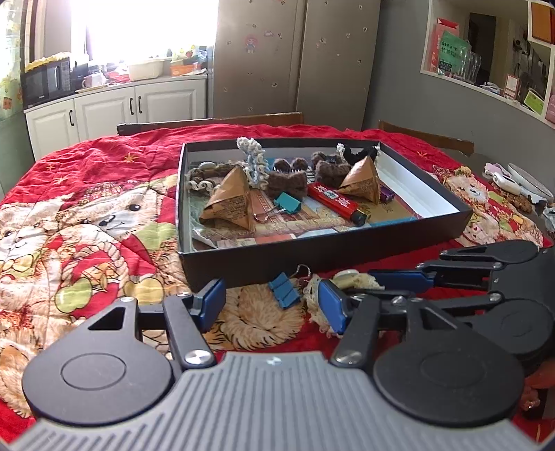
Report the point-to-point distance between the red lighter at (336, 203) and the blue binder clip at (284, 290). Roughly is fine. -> Roughly 13 cm in a straight line.
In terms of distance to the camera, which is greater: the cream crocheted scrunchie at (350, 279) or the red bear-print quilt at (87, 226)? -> The red bear-print quilt is deeper.
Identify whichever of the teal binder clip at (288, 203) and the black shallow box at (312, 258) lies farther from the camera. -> The more distant is the teal binder clip.
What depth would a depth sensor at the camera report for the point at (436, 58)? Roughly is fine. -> It's roughly 89 cm from the lens.
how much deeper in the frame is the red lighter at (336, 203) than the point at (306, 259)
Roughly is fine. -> The gap is 8 cm.
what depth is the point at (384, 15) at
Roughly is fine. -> Roughly 108 cm.
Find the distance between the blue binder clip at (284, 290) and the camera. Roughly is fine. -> About 18 cm.
